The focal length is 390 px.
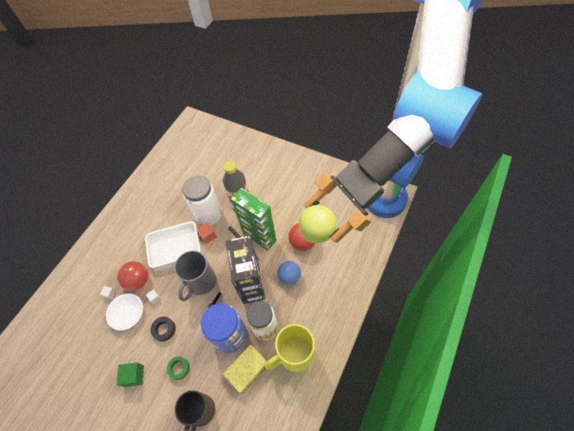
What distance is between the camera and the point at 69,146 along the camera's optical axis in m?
2.417

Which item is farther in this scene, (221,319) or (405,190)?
(405,190)

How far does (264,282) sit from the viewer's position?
1.019 meters

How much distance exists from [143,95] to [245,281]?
215.7 cm

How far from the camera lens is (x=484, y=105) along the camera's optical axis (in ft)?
7.807

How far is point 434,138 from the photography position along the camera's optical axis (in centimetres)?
60.6

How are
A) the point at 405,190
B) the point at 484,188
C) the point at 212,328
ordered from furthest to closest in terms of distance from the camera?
the point at 405,190 > the point at 484,188 > the point at 212,328

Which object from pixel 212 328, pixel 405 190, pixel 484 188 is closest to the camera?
pixel 212 328

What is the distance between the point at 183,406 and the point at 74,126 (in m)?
2.229

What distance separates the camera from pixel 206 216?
106.4 centimetres

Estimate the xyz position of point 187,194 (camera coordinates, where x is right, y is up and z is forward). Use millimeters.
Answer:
(-254, 53, 995)

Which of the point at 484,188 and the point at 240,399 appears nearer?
the point at 240,399

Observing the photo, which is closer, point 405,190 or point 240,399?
point 240,399

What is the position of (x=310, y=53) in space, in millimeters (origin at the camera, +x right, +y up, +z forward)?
(164, 1119, 2705)

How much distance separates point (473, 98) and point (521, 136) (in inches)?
79.51

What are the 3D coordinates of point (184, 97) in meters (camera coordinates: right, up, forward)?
(-0.676, 0.778, 2.570)

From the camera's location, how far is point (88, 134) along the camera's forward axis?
2456 millimetres

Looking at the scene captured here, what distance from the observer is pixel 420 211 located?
204.7 centimetres

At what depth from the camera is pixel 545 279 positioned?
6.013 feet

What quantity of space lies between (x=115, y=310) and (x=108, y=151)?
1657 millimetres

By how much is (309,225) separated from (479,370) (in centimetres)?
141.8

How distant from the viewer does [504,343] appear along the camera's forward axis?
5.598ft

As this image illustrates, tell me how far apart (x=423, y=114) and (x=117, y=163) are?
213.5 cm
